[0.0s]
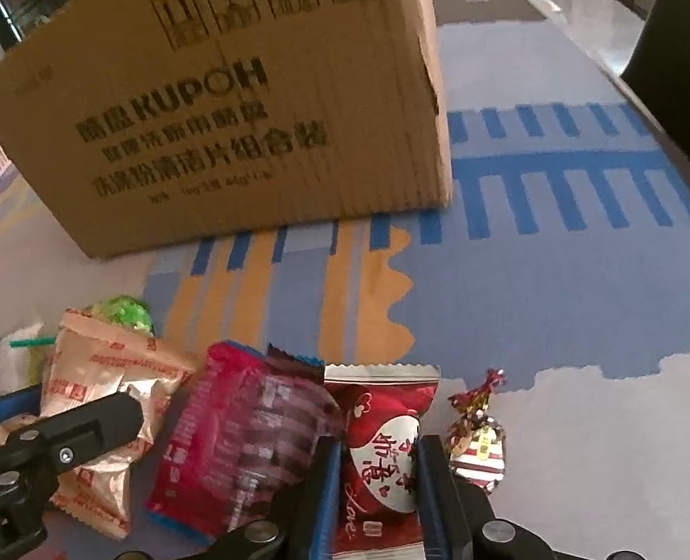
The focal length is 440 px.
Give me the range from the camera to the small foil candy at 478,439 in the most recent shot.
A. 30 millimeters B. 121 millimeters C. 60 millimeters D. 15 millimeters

B.

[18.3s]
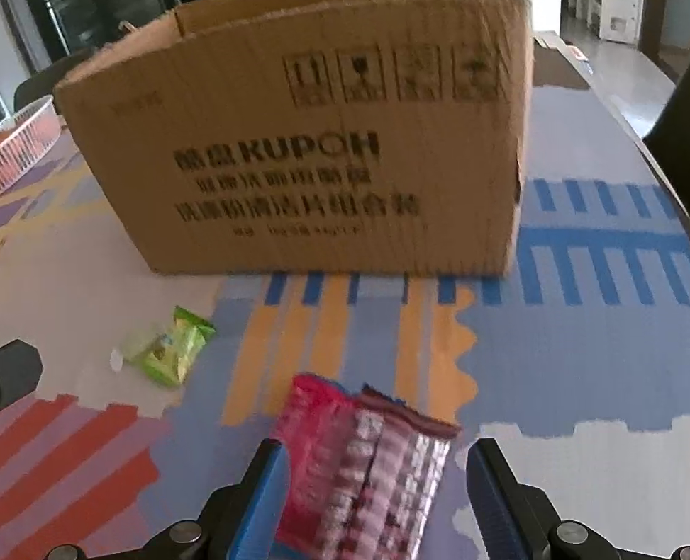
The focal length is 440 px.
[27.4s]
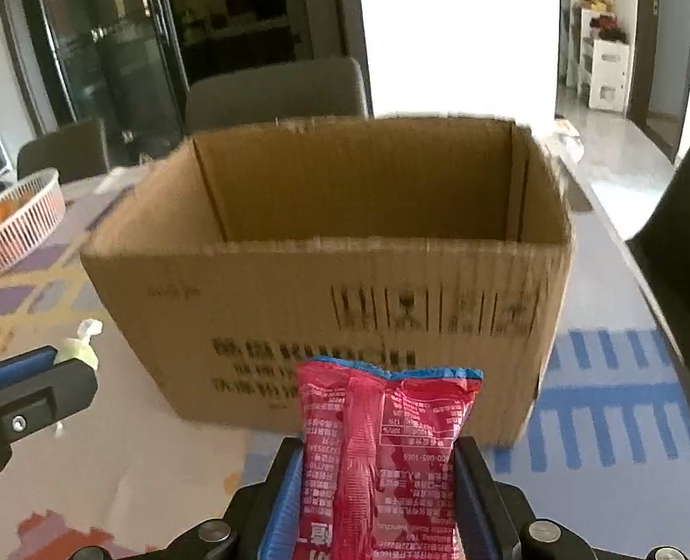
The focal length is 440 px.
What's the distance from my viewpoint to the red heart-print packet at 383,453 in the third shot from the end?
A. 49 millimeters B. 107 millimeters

B.

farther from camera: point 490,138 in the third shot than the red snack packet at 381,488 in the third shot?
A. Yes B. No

A.

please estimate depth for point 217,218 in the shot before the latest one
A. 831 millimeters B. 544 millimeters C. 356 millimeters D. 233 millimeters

D.

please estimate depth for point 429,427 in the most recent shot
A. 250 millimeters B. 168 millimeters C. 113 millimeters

C.

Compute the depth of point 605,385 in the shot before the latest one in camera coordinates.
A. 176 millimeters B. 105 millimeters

A.

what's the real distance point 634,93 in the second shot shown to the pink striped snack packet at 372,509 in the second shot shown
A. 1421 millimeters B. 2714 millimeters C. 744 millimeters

B.

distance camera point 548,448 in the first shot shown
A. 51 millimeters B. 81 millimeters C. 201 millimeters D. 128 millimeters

D.

